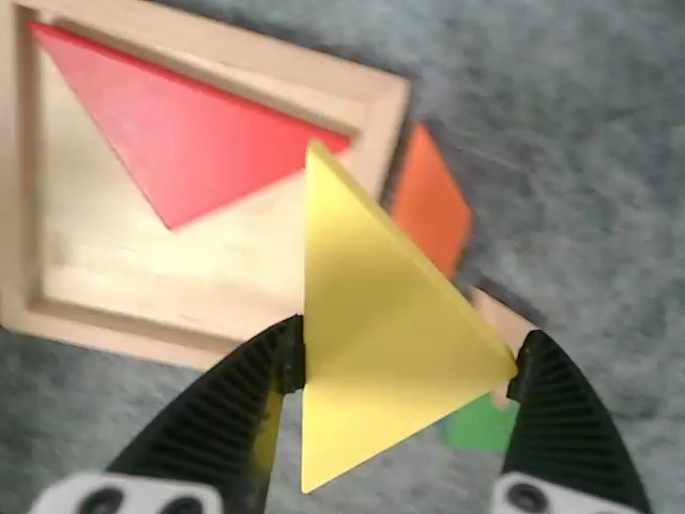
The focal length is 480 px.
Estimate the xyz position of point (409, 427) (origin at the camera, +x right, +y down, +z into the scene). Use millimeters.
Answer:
(14, 42, 121)

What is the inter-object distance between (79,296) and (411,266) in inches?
5.81

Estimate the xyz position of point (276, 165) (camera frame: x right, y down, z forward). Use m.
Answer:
(-0.025, -0.030, 0.158)

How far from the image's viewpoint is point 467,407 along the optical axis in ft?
0.651

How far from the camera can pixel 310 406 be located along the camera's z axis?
124 mm

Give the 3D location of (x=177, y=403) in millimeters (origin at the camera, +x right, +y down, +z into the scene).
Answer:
(-33, 27, 91)

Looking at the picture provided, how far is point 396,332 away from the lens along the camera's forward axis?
0.360ft

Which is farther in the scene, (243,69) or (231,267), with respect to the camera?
(231,267)

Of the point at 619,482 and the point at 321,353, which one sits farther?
the point at 321,353

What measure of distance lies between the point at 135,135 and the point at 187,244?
0.041 metres

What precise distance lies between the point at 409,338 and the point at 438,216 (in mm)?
65

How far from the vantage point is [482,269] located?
181 mm

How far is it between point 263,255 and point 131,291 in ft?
0.178

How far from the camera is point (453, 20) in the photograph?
0.146m

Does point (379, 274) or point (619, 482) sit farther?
point (379, 274)

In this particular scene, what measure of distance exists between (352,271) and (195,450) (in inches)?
1.81

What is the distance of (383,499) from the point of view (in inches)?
9.15

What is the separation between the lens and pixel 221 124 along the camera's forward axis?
0.154 m

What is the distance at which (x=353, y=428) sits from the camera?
124 millimetres

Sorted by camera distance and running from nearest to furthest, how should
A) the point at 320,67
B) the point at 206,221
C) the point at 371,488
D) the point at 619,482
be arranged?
the point at 619,482 < the point at 320,67 < the point at 206,221 < the point at 371,488

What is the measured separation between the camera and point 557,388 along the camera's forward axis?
0.319ft

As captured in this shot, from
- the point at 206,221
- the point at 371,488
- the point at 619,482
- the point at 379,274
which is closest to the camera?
the point at 619,482

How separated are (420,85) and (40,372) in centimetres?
19.3
